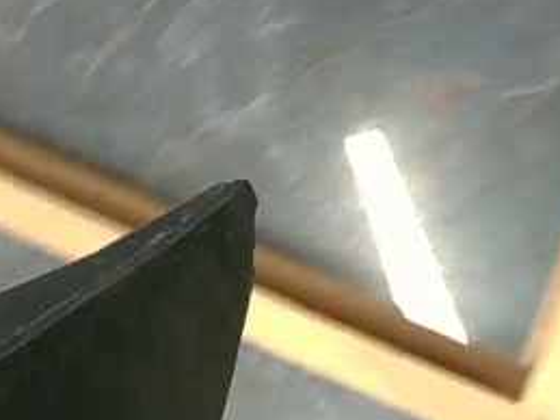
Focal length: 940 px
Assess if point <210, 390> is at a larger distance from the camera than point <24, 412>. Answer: yes
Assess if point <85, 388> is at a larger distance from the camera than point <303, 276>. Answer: no
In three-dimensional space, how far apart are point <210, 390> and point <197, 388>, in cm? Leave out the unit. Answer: 0.6
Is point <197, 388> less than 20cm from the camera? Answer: yes
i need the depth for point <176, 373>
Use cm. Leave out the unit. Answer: 12.4
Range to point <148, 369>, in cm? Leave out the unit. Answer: 11.6
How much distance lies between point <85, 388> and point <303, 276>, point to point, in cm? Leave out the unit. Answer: 18.1
